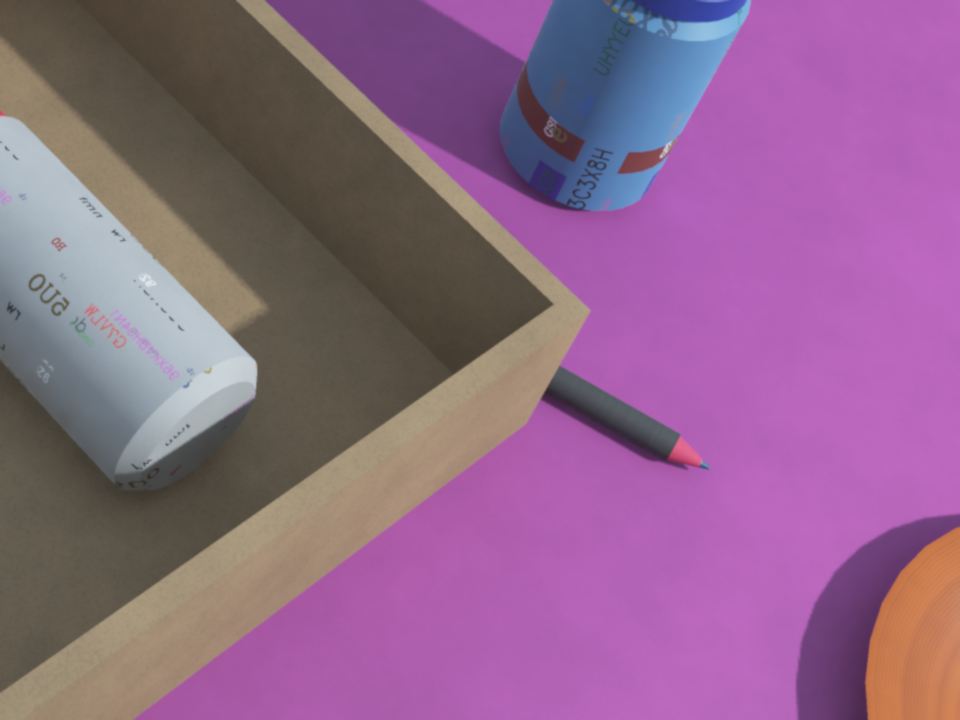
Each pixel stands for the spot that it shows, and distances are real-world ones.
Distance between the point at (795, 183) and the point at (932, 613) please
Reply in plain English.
The distance separating the point at (795, 183) and the point at (932, 613) is roughly 22.7 cm.

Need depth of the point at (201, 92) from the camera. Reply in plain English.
The estimated depth of the point at (201, 92) from the camera is 72.4 cm.

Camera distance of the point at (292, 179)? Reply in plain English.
Relative to the camera, the point at (292, 179) sits at a depth of 71.0 cm.

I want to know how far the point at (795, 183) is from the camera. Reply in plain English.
Looking through the camera, the point at (795, 183) is about 82.5 cm away.

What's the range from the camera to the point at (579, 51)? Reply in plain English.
The range from the camera to the point at (579, 51) is 71.0 cm.

